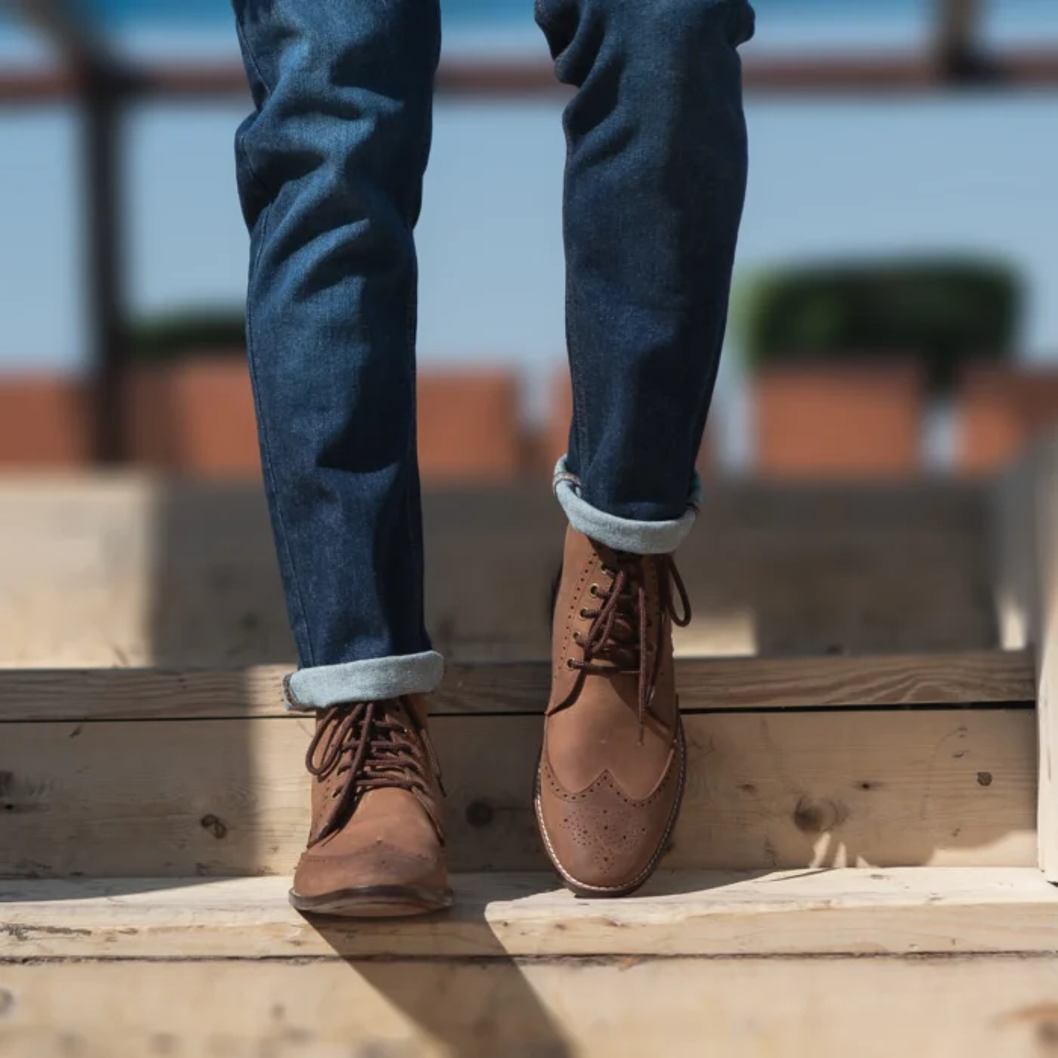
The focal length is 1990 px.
Q: Out of the brown leather boot at pixel 612,718 and the terracotta planter at pixel 838,420, which one is the farther away?
A: The terracotta planter
Q: What's the distance from my viewpoint to the rolled denim cuff at pixel 363,680?
A: 1.47 m
Q: What is the direct line distance between the terracotta planter at pixel 838,420 and the rolled denim cuff at pixel 363,680?
A: 3.59 m
